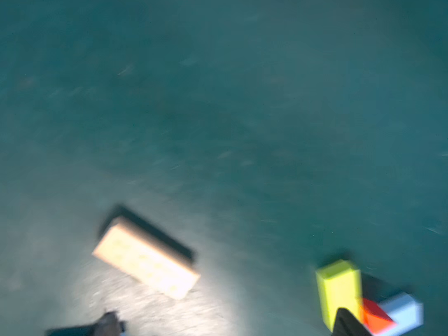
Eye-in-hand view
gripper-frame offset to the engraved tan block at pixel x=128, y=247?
The fingertips will meet the engraved tan block at pixel x=128, y=247 after a gripper-frame move of 7.4 centimetres to the left, 6.6 centimetres down and 8.8 centimetres forward.

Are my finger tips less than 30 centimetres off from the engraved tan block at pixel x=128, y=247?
Yes.

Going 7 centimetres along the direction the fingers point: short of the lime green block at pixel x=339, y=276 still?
Yes.

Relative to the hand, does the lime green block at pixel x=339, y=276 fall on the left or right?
From the hand's current position, the lime green block at pixel x=339, y=276 is to the right.

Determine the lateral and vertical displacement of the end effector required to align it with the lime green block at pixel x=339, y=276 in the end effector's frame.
To line the gripper up with the lime green block at pixel x=339, y=276 in its own frame, it should move 10.3 centimetres to the right and 12.9 centimetres down.

